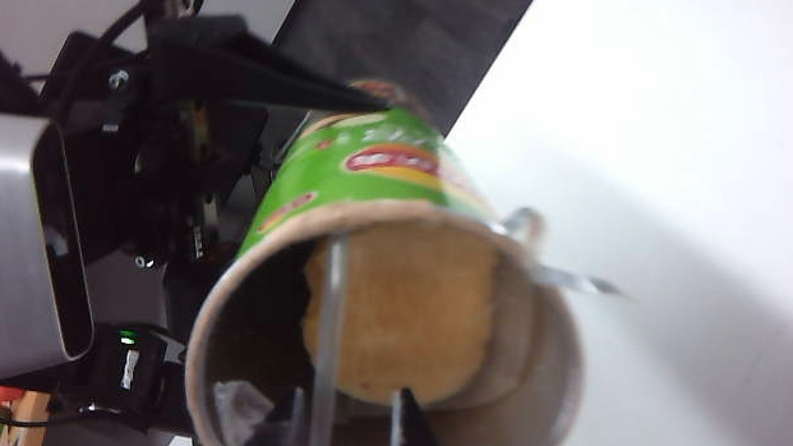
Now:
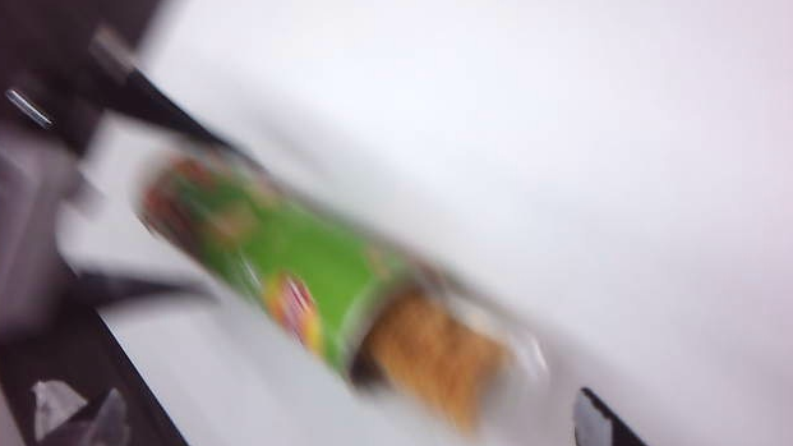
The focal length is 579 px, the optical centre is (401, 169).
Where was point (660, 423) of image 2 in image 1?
out of view
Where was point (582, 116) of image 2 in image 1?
out of view
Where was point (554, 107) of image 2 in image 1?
out of view
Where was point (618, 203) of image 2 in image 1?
out of view
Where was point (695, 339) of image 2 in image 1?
out of view
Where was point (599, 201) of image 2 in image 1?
out of view
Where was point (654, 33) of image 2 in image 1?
out of view
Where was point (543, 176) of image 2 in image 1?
out of view
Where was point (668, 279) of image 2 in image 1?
out of view
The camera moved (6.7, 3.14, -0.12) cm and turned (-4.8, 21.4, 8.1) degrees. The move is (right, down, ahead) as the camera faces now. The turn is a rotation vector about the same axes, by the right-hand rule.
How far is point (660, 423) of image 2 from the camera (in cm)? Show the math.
Same point in image 1: out of view, so can't triangulate
Estimated depth ≈ 25.4 cm
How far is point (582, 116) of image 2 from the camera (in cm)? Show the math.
Same point in image 1: out of view, so can't triangulate
Estimated depth ≈ 31.0 cm
